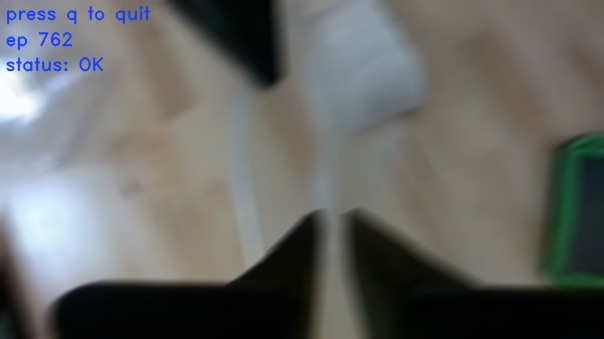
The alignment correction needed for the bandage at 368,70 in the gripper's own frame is 3.8 centimetres right and 4.9 centimetres up.
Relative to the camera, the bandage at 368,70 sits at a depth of 23.3 centimetres.
